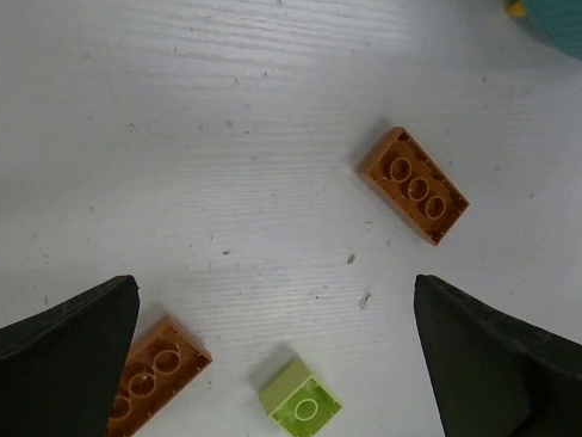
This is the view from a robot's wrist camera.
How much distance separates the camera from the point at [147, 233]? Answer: Close to 22.0 cm.
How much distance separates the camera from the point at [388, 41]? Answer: Close to 24.3 cm.
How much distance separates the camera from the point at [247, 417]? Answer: Close to 25.8 cm.
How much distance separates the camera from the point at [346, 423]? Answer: Close to 28.2 cm.
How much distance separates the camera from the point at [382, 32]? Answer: Close to 24.1 cm.
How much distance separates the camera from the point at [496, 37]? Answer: Close to 26.4 cm.
